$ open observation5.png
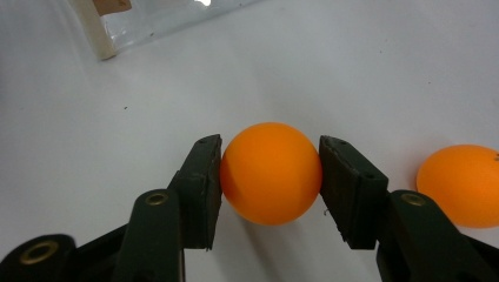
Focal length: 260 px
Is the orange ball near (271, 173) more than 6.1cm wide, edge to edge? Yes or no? no
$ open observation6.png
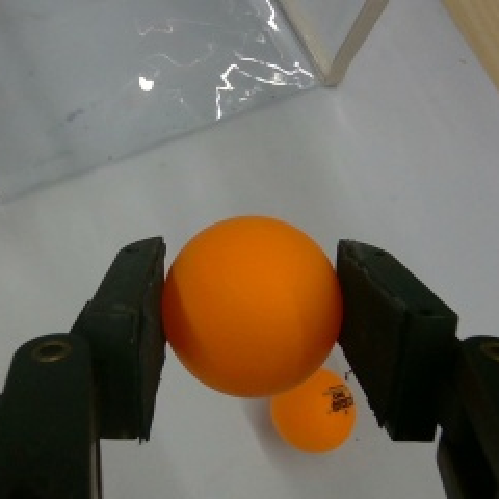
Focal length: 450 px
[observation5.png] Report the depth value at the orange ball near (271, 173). 7.3cm
